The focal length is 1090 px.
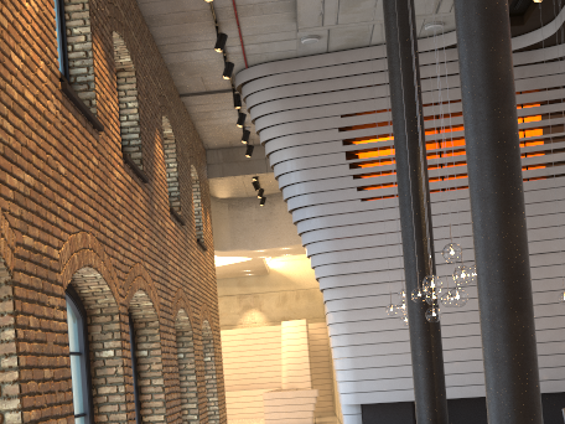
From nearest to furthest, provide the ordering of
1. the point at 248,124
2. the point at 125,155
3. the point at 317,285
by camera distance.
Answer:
the point at 125,155
the point at 248,124
the point at 317,285

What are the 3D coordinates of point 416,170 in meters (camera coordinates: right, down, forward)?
(1.59, -0.47, 13.36)

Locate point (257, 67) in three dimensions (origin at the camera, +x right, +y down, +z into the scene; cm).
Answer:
(-40, -216, 1694)

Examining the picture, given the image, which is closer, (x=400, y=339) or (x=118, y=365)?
(x=118, y=365)

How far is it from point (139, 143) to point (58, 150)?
4.73 meters

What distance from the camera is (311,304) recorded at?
1462 inches

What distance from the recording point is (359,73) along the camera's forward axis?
16.6 m

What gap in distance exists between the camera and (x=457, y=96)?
54.0ft

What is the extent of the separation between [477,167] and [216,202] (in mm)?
21300

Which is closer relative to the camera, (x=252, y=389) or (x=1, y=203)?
(x=1, y=203)

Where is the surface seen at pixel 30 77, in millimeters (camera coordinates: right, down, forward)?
(-1724, -916, 7512)

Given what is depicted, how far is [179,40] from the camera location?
15.4 m

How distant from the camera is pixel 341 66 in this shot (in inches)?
656

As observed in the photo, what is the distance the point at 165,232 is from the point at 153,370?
7.66 feet

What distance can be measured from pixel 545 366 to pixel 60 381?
9861 mm

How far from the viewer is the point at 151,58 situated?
14.8 meters

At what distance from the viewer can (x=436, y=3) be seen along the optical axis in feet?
47.6

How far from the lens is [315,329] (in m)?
35.1

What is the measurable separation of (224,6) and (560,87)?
5.21 m

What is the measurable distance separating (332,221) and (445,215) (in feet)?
5.44

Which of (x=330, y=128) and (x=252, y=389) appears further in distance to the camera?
(x=252, y=389)

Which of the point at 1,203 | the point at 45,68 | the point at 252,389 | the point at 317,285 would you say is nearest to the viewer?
the point at 1,203

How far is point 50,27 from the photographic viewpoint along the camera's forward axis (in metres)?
8.35
